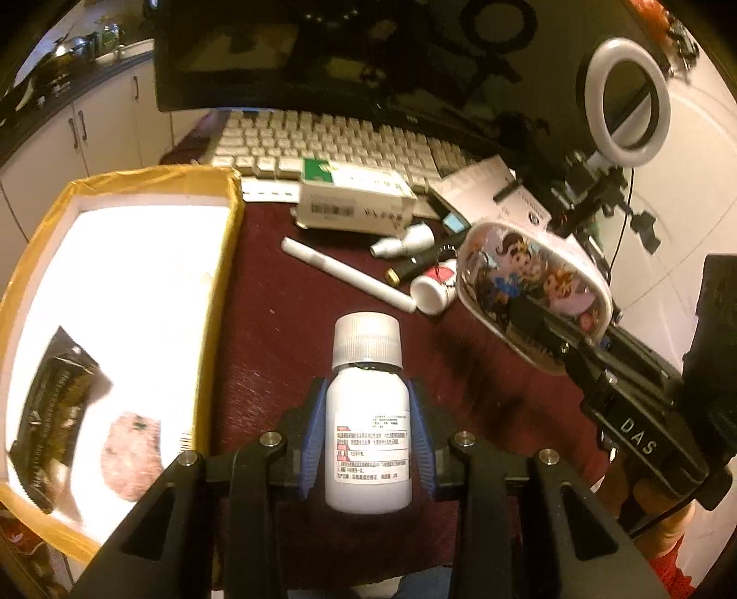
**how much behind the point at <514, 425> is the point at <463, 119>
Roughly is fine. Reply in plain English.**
Around 119 mm deeper.

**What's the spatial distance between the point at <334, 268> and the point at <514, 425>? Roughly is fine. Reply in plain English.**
They're about 213 mm apart.

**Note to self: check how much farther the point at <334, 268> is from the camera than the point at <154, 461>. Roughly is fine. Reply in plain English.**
About 112 mm further away.

